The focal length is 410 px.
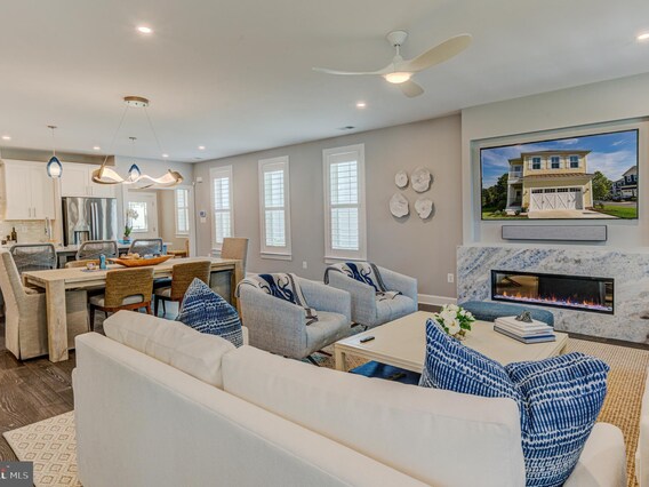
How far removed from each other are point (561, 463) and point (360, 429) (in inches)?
20.8

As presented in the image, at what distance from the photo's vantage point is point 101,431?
1.66 meters

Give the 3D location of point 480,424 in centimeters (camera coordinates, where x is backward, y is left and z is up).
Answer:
(-85, -32, -38)

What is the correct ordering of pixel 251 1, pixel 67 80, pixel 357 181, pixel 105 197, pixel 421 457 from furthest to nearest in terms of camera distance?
pixel 105 197
pixel 357 181
pixel 67 80
pixel 251 1
pixel 421 457

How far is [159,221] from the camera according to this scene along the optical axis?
10980 millimetres

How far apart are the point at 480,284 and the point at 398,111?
242cm

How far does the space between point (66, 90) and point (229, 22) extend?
2355 millimetres

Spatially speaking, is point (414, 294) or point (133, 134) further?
point (133, 134)

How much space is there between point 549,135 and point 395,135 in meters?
2.10

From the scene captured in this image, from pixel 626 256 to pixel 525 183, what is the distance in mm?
1273

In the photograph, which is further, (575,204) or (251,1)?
(575,204)

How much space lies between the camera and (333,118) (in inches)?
216

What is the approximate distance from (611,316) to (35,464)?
497 centimetres

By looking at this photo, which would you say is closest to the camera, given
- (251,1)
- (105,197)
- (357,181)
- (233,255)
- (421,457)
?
(421,457)

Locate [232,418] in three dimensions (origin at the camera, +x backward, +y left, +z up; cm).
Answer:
(-111, 25, -48)

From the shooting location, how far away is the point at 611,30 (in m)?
3.07

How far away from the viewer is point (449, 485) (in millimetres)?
873

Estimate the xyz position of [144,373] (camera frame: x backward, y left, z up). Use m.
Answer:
(-1.42, 0.63, -0.46)

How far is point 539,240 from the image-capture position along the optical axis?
4.72 meters

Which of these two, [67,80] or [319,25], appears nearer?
[319,25]

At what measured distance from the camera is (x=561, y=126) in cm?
448

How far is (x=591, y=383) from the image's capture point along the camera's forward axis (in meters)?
1.03

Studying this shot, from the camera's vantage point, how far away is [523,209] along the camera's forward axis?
15.8 ft
